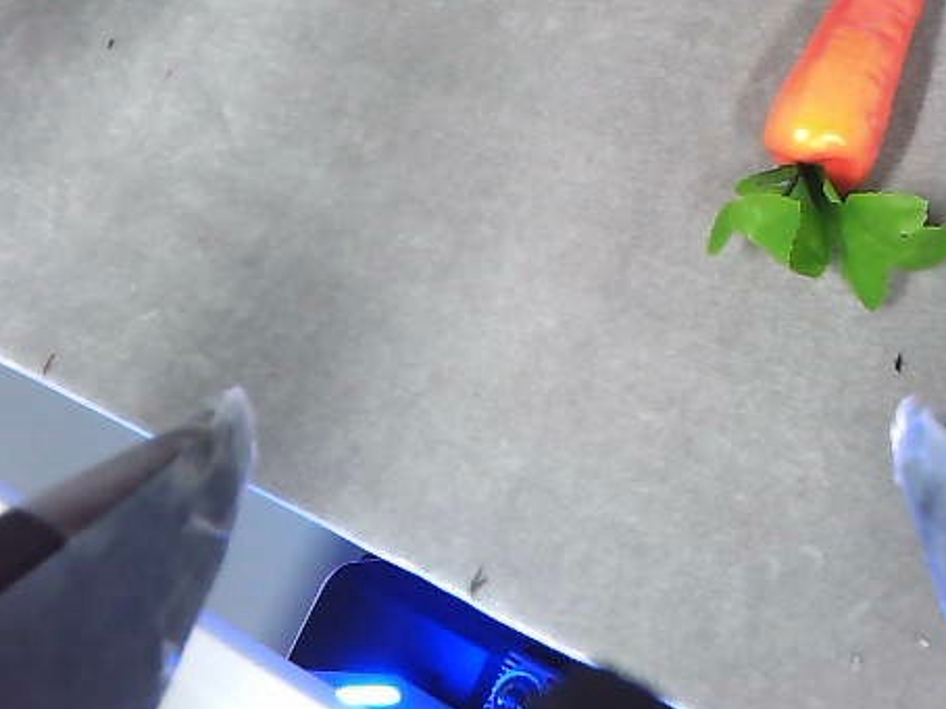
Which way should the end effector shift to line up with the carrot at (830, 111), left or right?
Right.
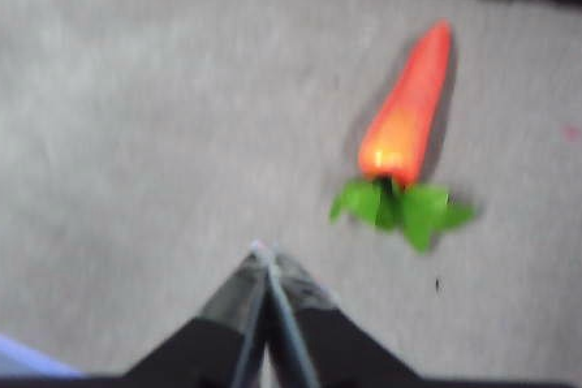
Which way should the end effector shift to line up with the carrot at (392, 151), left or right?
Right.
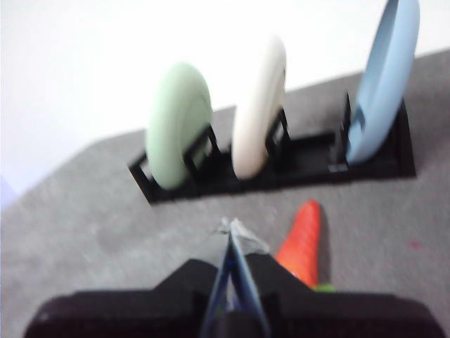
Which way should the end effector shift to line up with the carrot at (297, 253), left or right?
Right.
